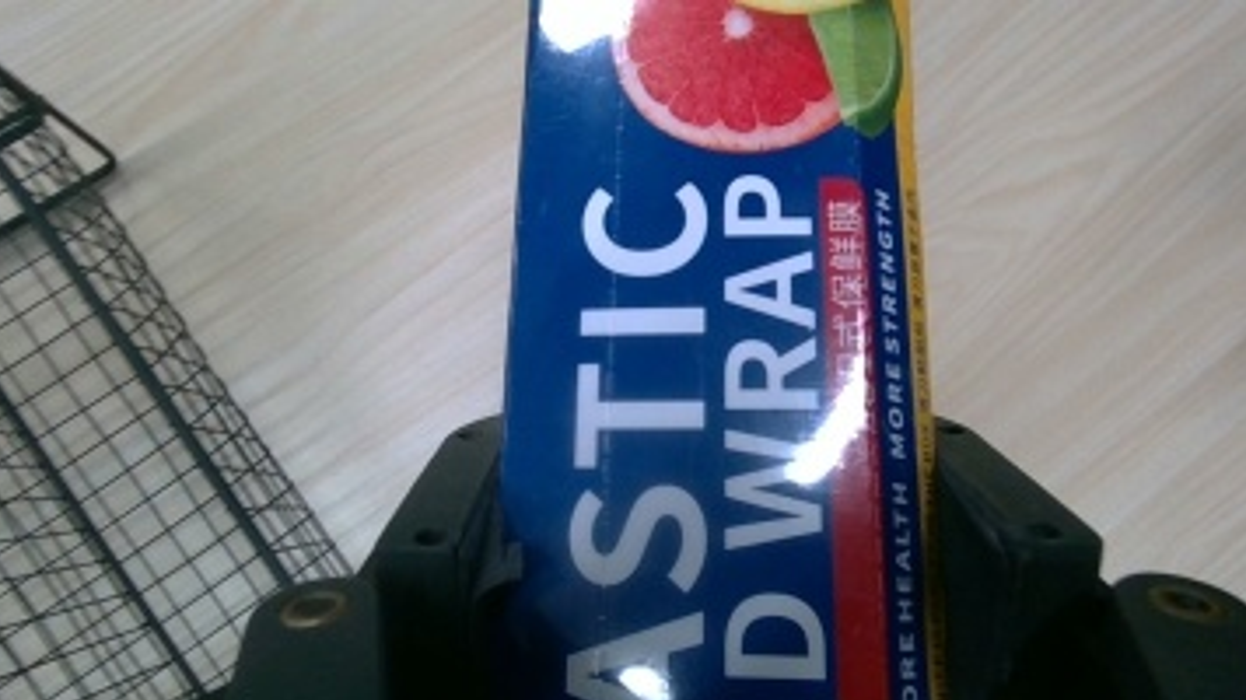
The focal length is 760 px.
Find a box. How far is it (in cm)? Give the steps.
Position in the image: (712, 439)
Endpoints: (505, 420), (929, 420)
Span in the image = 929 - 505 = 424 px
Physical span: about 4.6 cm
Depth = focal length * physical span / span in the image = 760 * 4.6 / 424 = 8.2 cm
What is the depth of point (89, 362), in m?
0.298
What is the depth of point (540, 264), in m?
0.089
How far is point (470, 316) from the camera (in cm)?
31.5
